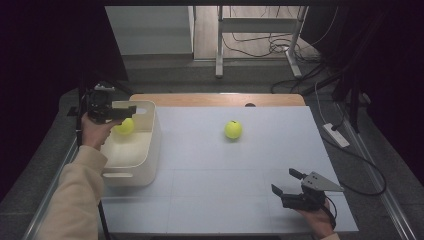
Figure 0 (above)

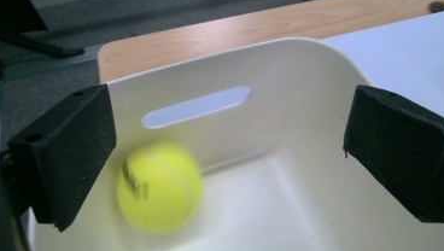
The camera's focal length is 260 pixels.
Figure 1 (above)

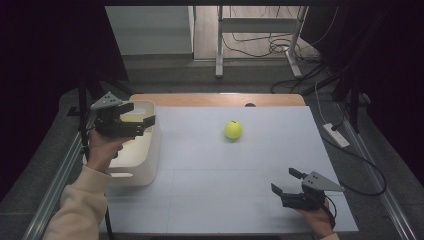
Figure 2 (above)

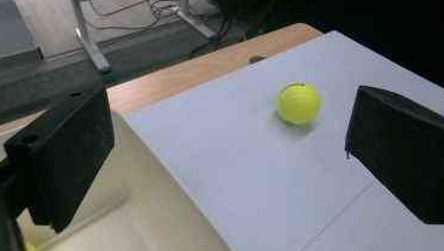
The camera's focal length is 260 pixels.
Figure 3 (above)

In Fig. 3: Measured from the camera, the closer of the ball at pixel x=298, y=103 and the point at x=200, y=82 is the ball at pixel x=298, y=103.
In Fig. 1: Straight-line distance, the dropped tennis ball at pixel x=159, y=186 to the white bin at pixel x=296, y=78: 0.133 meters.
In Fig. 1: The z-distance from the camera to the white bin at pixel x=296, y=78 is 0.188 meters.
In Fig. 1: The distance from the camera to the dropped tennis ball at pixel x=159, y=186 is 0.207 meters.
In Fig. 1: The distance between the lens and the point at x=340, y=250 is 0.227 meters.
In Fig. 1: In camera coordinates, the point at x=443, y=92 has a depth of 0.330 meters.
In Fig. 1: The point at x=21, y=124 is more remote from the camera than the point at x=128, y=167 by 0.812 meters.
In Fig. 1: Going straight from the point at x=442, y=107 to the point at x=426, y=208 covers 0.328 meters.
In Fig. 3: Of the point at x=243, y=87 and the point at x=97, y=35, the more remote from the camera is the point at x=97, y=35.
